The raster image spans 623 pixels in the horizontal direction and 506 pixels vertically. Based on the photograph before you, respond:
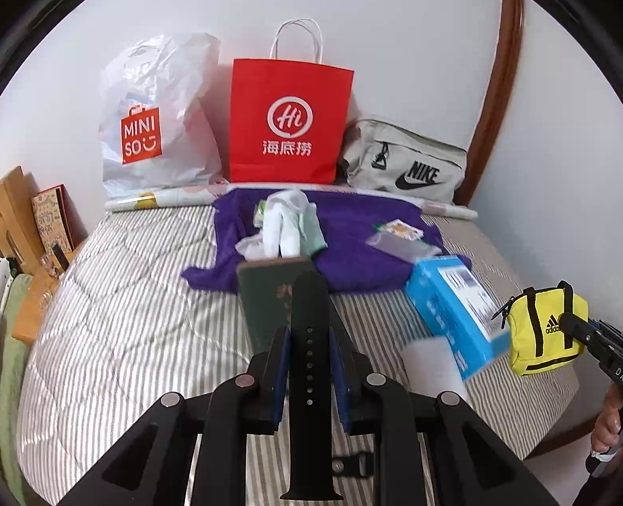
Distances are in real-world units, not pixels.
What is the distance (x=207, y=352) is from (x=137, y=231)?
266 millimetres

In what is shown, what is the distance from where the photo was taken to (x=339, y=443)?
0.164m

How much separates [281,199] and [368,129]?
12.73 inches

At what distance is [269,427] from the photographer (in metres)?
0.061

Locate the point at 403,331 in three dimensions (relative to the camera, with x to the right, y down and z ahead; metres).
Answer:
(0.111, 0.093, 0.271)

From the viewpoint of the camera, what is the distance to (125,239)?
1.051ft

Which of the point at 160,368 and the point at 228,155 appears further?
the point at 228,155

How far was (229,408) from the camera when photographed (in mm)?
61

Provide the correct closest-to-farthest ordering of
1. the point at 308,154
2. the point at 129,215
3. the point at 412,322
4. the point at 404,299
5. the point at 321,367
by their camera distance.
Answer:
the point at 321,367 < the point at 412,322 < the point at 404,299 < the point at 129,215 < the point at 308,154

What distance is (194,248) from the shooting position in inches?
12.92

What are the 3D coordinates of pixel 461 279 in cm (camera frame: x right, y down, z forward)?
(19.2, 3.1, 27.0)

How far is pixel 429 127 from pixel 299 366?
72.0 cm

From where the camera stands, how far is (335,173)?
0.516 metres

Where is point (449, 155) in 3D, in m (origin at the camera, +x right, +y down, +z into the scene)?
(0.348, -0.252, 0.515)

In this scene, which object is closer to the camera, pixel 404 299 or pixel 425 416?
pixel 425 416

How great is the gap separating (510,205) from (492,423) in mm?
632

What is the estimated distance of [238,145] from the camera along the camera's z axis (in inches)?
17.05

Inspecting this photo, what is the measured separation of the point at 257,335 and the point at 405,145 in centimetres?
49.7

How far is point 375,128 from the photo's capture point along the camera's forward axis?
472mm

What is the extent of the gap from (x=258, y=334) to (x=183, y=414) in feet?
0.381

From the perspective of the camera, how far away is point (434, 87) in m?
0.494

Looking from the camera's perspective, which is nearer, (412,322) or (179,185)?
(412,322)

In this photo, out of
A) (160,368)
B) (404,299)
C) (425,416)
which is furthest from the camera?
(404,299)
